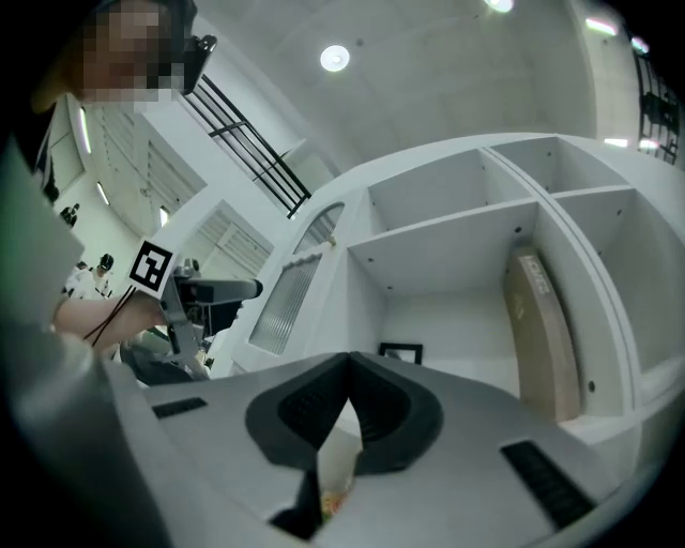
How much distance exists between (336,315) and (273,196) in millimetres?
2344

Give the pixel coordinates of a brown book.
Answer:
(539, 332)

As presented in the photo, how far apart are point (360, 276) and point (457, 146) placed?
140.8cm

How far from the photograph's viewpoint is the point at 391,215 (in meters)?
0.615

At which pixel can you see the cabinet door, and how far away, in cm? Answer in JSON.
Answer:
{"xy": [286, 300], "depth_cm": 37.6}

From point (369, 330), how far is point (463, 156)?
585 millimetres

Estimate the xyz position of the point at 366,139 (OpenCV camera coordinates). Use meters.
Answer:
(0.532, -3.675, 3.681)

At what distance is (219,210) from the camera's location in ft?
4.824

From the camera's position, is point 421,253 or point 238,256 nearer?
point 421,253

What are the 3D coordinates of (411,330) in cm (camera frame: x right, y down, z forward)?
(17.4, 15.5, 40.8)

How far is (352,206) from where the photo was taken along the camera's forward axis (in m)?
0.477

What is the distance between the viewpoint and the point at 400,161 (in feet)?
4.213

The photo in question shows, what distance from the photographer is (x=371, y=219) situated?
0.523 meters

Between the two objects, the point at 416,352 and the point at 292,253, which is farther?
the point at 292,253

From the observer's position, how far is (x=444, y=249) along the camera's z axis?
0.999 ft

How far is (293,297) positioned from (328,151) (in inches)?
157.04

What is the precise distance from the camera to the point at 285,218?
191.9 cm

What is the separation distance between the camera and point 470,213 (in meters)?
0.231
